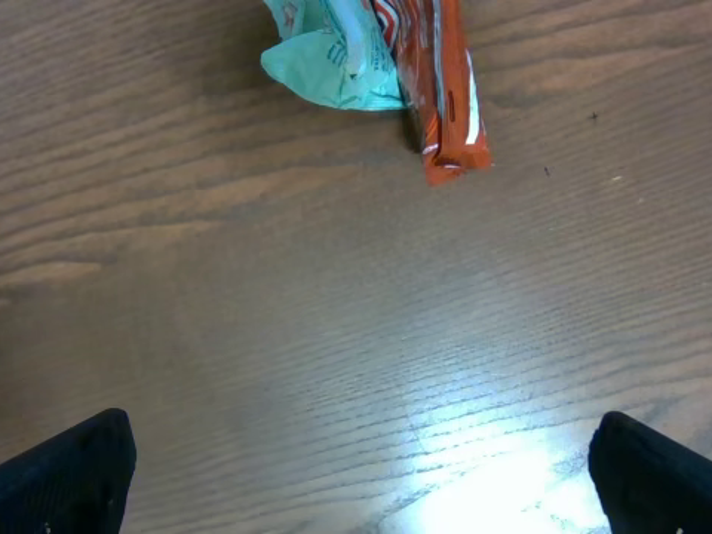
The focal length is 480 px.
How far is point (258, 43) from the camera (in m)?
0.265
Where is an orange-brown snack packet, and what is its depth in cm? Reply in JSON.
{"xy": [422, 27], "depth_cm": 23.5}
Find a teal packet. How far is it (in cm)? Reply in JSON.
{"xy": [330, 61], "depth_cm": 22.4}
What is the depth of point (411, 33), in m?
0.238
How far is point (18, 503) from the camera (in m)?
0.068
